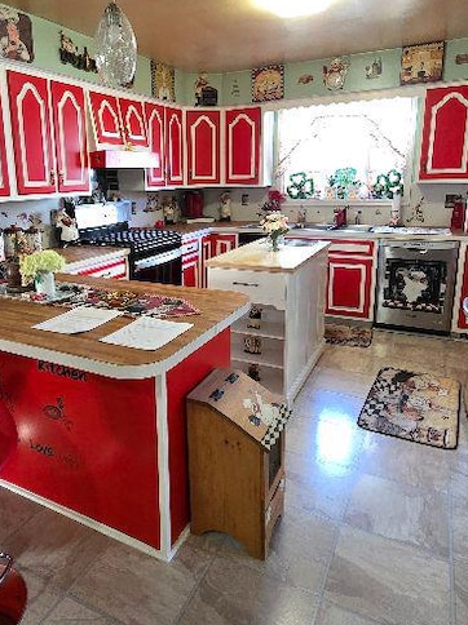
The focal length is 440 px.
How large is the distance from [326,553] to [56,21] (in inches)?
142

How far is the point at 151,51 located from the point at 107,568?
3.94 m

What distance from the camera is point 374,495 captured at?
7.41ft

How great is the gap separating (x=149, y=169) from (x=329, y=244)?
6.13 ft

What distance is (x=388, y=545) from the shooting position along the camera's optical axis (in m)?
1.97

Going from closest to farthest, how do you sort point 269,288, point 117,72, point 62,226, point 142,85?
point 117,72 → point 269,288 → point 62,226 → point 142,85

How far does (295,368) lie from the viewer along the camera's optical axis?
311cm

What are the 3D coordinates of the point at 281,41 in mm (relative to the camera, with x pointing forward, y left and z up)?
(3659, -388, 2361)

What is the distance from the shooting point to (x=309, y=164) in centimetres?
493

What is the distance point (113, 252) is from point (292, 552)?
7.28 feet

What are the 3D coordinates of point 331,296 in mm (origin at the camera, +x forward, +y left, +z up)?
(4503, -920, 199)

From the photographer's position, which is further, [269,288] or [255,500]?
[269,288]

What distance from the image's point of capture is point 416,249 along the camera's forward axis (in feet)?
13.3

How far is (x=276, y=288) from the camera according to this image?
2.77 metres

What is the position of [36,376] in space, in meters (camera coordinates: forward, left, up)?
(1.80, 0.85, -0.26)

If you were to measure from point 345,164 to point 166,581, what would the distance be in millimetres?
4295

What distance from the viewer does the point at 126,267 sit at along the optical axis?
3.34 metres

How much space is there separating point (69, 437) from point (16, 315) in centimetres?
56

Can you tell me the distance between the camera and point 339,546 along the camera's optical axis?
6.37 ft

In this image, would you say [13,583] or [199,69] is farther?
[199,69]

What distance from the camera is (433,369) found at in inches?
142

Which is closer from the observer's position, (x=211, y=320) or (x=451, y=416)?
(x=211, y=320)

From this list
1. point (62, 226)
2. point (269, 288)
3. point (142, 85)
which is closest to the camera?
point (269, 288)
